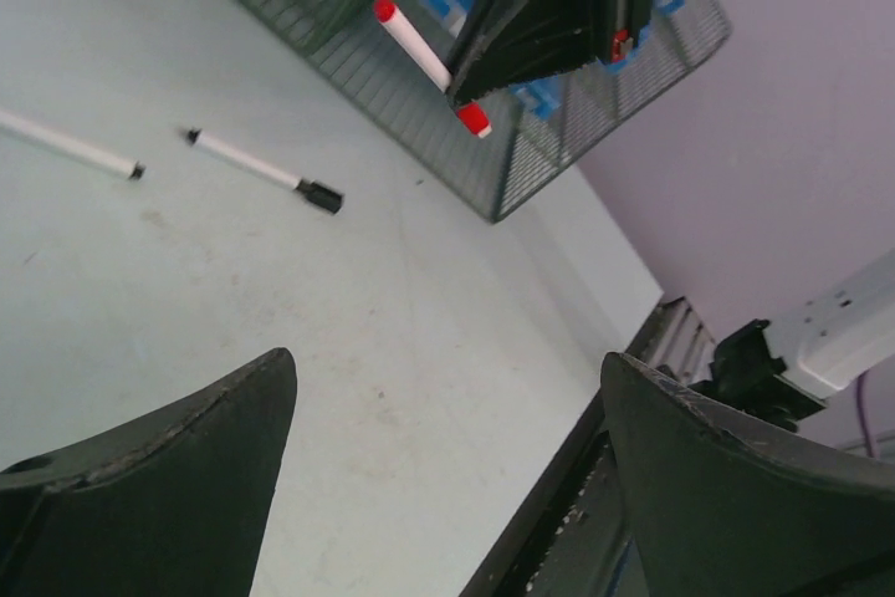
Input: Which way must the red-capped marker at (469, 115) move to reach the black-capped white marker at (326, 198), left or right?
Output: left
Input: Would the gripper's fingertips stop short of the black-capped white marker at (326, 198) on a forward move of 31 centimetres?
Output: no
